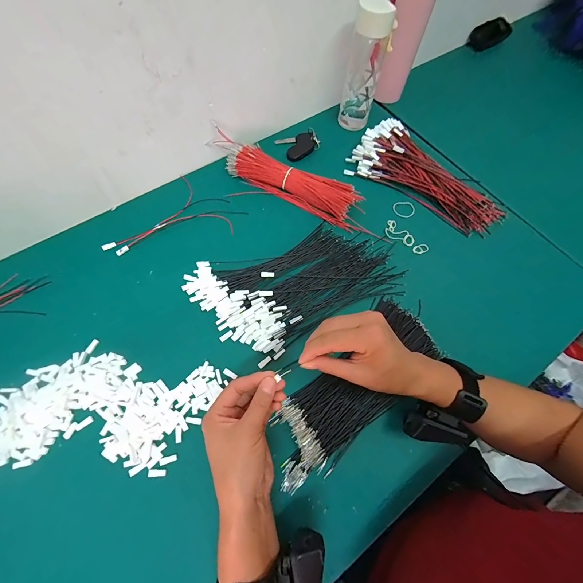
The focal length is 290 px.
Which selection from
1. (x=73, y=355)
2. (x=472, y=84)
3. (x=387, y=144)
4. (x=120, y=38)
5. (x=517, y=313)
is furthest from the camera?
(x=472, y=84)

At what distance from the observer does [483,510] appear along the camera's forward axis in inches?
12.23

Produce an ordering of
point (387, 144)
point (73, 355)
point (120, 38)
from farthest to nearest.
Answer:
point (387, 144) → point (73, 355) → point (120, 38)

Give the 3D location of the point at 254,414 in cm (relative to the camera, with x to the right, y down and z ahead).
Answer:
(-3.6, 12.1, 28.4)

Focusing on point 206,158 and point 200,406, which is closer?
point 200,406

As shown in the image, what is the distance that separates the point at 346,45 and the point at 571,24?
1.934 ft

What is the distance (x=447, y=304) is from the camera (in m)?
0.66

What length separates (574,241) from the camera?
1.02 m

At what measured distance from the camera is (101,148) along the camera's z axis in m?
0.42

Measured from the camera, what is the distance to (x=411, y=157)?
20.17 inches

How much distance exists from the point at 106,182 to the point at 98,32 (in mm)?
195

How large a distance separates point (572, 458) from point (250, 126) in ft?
2.11

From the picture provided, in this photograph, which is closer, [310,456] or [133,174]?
[310,456]

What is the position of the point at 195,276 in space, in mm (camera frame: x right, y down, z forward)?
(-145, -23, 437)

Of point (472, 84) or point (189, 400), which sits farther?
point (472, 84)

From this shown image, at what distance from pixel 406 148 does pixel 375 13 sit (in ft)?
0.65

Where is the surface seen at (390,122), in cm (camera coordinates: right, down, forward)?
(18.5, -31.5, 54.0)

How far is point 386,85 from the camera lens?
591 millimetres

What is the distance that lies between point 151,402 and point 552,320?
697mm

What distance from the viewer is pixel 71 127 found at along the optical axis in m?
0.38

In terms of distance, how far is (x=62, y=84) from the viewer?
345mm

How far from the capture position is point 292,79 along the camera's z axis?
50.7 cm

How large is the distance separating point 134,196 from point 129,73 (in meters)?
0.19
